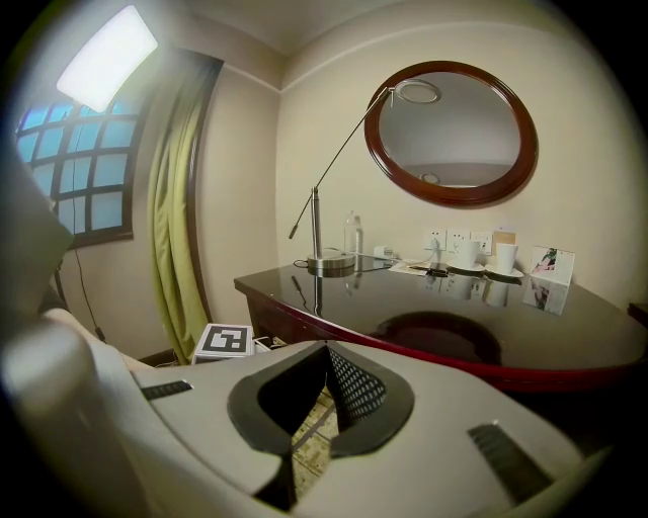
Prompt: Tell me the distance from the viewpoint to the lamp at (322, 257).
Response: 21 inches

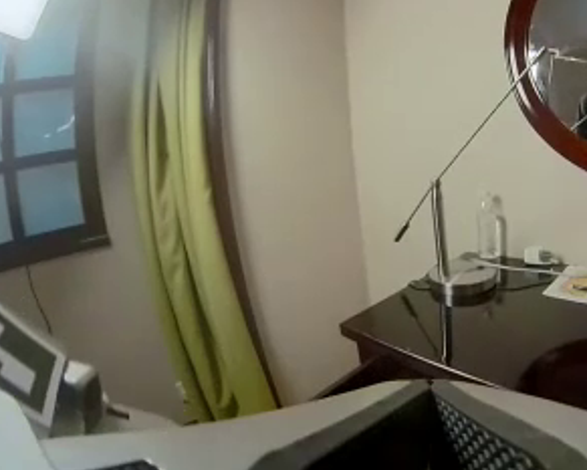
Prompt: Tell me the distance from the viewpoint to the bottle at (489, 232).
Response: 33 inches

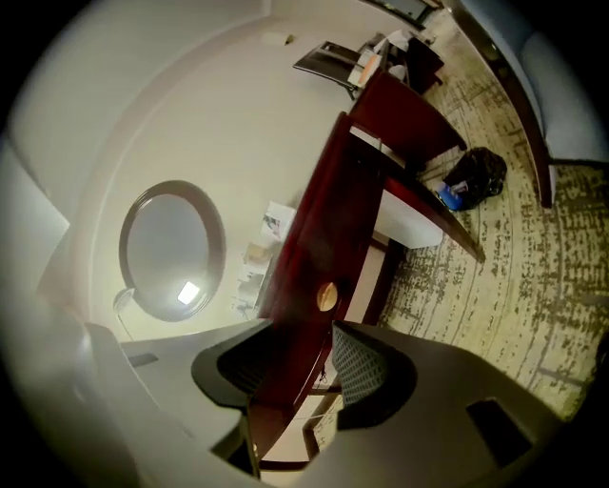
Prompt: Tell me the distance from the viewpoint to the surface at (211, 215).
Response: 26 inches

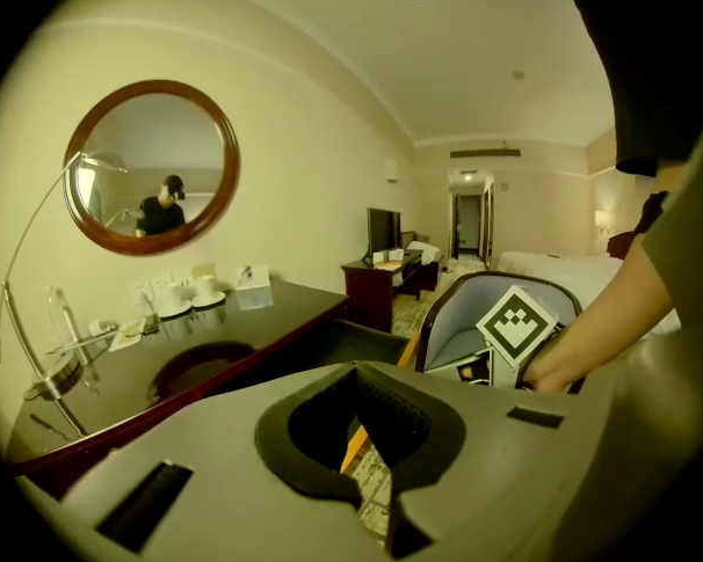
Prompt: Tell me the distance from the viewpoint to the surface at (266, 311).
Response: 22 inches

